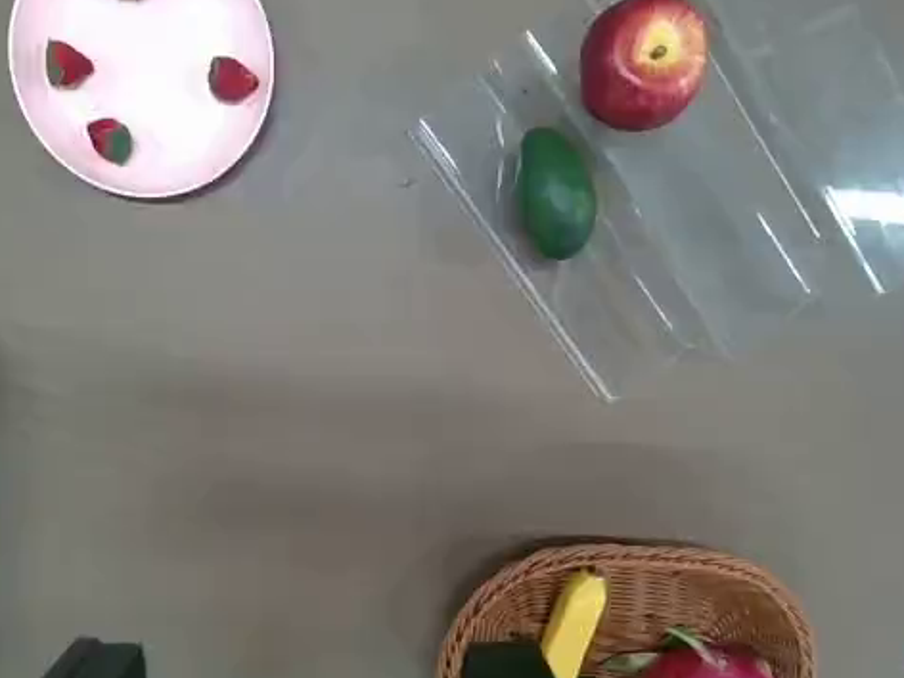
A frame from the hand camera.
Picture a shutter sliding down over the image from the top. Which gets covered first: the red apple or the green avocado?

the red apple

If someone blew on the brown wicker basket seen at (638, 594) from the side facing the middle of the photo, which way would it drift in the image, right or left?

right

